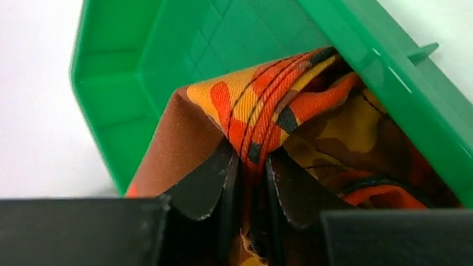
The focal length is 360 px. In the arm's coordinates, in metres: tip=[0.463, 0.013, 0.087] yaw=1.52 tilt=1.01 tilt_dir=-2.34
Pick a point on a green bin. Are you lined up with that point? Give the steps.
Green bin: pixel (180, 10)
Spot straight below the gripper: (345, 107)
Offset right in the image ≈ -0.151 m
Offset up in the image ≈ 0.044 m
Image right, in the arm's axes = (cos(yaw), sin(yaw)) = (cos(1.52), sin(1.52)) = (0.051, 0.999)
Image up, in the arm's axes = (-sin(yaw), cos(yaw)) = (-0.999, 0.051)
Move = offset right × image right + offset up × image up = -0.151 × (0.051, 0.999) + 0.044 × (-0.999, 0.051) = (-0.052, -0.149) m
Goal = tip + move = (0.463, 0.013) + (-0.052, -0.149) = (0.411, -0.136) m
Distance to move = √((-0.052)² + (-0.149)²) = 0.158 m
Lined up (within 0.02 m)? 0.158 ≥ 0.02, so no
